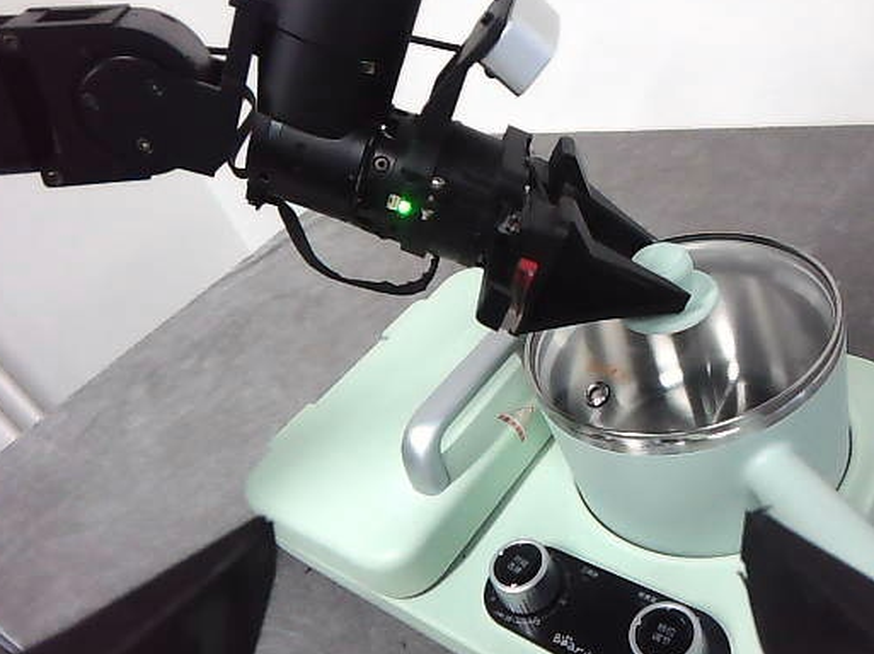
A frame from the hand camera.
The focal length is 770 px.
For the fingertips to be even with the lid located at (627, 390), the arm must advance 0.241 m.
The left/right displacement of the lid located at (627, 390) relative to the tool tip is 0.059 m to the right.
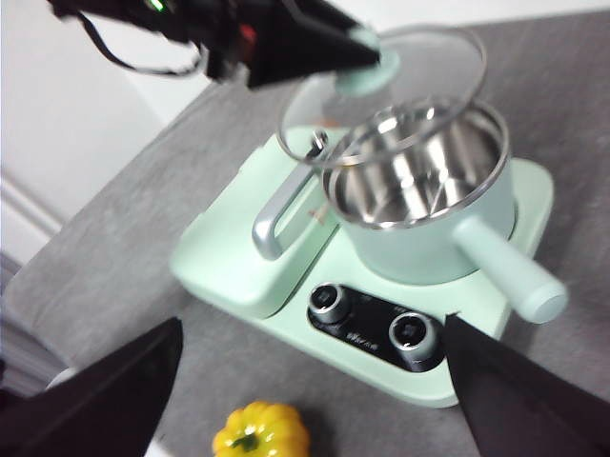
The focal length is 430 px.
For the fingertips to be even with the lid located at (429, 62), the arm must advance 0.251 m.
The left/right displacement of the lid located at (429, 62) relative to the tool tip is 0.089 m to the right.
